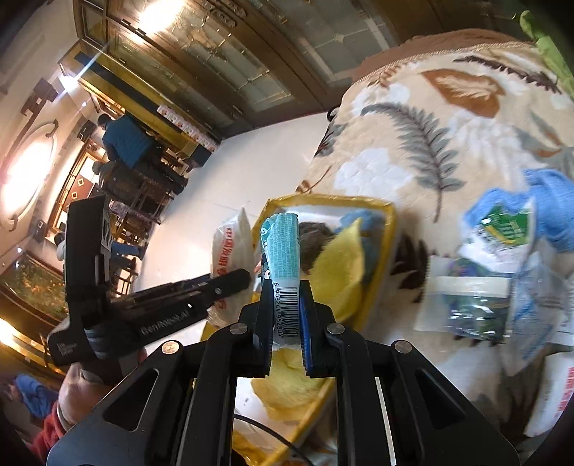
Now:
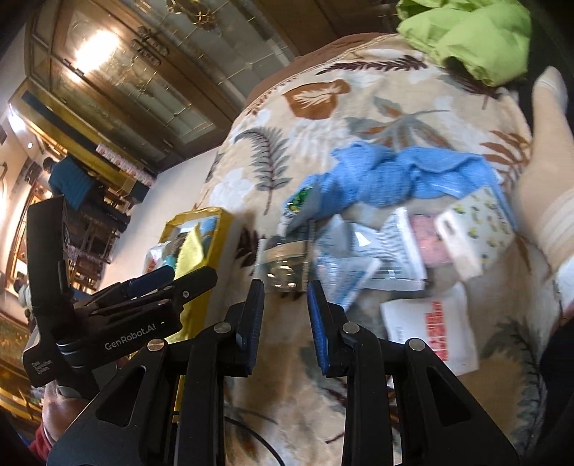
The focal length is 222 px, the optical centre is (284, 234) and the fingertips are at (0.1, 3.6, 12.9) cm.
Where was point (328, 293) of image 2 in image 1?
[523, 345]
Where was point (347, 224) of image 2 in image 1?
[540, 264]
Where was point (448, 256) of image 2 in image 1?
out of view
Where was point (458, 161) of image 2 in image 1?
out of view
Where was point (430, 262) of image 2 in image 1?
out of view
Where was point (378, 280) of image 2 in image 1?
[558, 333]
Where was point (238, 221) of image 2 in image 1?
[399, 223]
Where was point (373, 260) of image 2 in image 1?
[560, 313]
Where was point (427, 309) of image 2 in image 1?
out of view
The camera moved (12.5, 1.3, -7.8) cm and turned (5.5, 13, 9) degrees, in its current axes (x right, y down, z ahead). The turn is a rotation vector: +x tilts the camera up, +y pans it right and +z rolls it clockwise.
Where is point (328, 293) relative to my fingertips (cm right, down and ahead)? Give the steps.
Match in image 1: (523, 345)
Lens distortion: too large to triangulate
Depth ≈ 17.6 cm
Right of the camera ≈ 3.6 cm
Down from the camera ≈ 4.9 cm
Offset = (right, down, depth) - fingertips = (3.6, 4.9, 17.6) - (0.1, 3.6, 12.9) = (3.5, 1.3, 4.7) cm
Between the fingers? no
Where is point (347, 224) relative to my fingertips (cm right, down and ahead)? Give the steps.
Match in image 1: (540, 264)
Lens distortion: too large to triangulate
Depth ≈ 20.1 cm
Right of the camera = (x - centre x) × depth / focal length = (347 - 284) × 20.1 / 222 = 5.7 cm
Down from the camera = (y - centre y) × depth / focal length = (224 - 234) × 20.1 / 222 = -0.9 cm
Offset = (right, down, depth) - fingertips = (5.7, -0.9, 20.1) - (0.1, 3.6, 12.9) = (5.6, -4.5, 7.2) cm
Between the fingers? no
